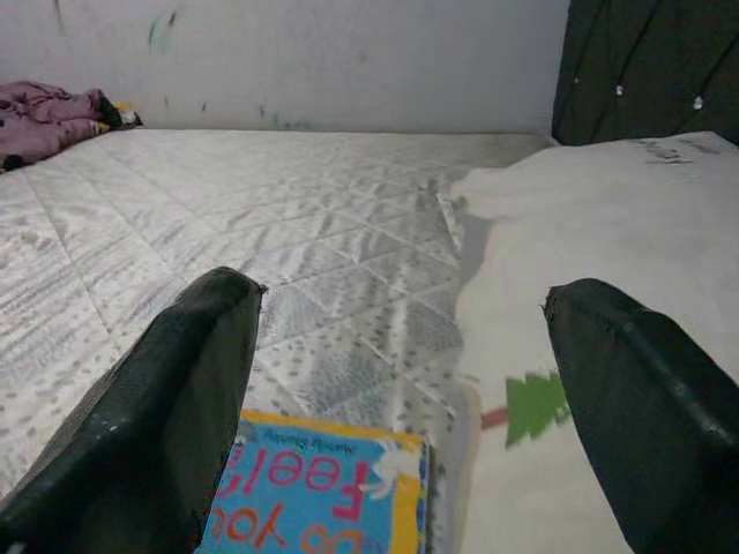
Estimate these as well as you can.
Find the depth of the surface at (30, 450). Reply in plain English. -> It's roughly 34.6 cm from the lens.
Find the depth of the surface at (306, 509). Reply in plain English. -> It's roughly 30.0 cm from the lens.
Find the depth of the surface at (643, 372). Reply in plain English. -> It's roughly 6.9 cm from the lens.
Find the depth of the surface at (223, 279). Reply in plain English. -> It's roughly 9.0 cm from the lens.
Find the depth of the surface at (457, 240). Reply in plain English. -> It's roughly 69.9 cm from the lens.
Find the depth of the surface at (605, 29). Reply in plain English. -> It's roughly 95.8 cm from the lens.
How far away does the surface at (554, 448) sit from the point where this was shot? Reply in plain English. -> It's roughly 20.9 cm from the lens.
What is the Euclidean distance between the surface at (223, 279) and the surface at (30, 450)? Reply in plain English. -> About 36.2 cm.
